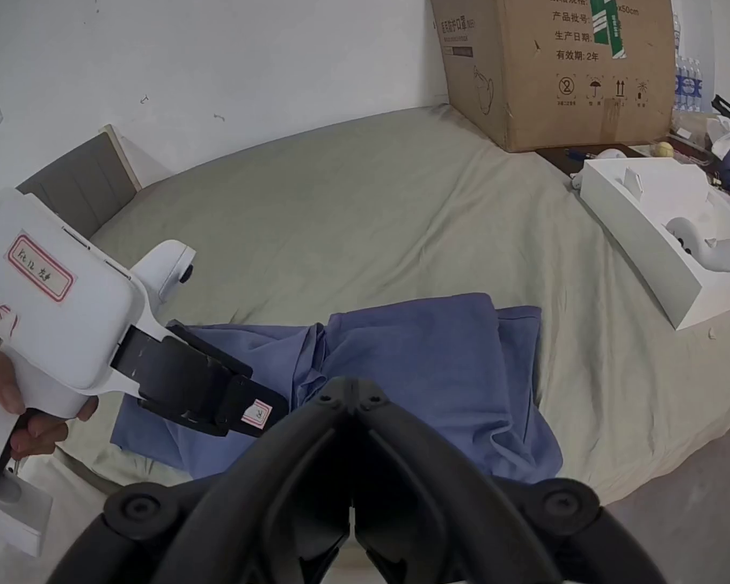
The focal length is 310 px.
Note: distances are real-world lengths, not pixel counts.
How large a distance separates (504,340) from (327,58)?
114.1 cm

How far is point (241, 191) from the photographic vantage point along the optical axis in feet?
2.316

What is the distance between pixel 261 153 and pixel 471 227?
857mm

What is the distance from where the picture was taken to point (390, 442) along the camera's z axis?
2.91 inches

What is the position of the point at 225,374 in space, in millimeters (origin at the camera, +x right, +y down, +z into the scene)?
(-77, 48, 156)

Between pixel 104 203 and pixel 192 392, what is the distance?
1.424 metres

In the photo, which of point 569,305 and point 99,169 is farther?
point 99,169

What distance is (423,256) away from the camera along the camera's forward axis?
1.256 feet

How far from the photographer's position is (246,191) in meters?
0.703

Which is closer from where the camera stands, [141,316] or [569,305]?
[141,316]

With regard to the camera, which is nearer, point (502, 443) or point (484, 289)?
point (502, 443)

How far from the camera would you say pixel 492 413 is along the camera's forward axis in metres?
0.191

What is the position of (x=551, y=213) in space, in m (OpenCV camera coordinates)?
(0.277, -0.106, 0.388)

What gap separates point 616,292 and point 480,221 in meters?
0.212

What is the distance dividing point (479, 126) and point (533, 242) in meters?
0.549

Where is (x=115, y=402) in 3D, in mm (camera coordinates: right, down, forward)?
(-314, 155, 291)

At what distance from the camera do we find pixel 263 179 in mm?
737

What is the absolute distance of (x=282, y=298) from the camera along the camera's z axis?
0.381 meters

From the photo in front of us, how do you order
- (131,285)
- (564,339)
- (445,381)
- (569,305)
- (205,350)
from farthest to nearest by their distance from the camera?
(569,305), (564,339), (445,381), (205,350), (131,285)

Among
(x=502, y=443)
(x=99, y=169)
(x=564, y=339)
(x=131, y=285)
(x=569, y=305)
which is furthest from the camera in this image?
(x=99, y=169)

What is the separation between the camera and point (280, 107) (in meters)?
1.027

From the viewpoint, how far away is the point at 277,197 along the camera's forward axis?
62.4 centimetres

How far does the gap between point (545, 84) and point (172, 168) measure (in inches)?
59.03
